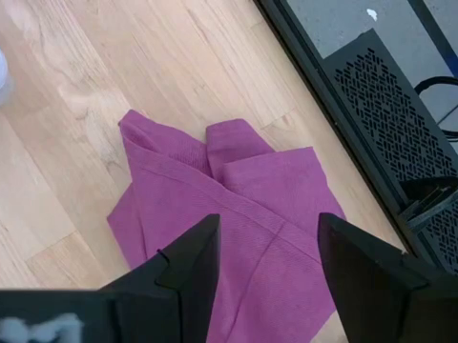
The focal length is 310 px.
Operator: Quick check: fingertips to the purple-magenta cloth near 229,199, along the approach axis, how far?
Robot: Approx. 0.130 m.
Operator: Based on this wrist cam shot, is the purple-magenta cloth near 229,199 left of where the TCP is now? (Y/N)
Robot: Y
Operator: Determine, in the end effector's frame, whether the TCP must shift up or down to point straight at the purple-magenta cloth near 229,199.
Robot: Down.
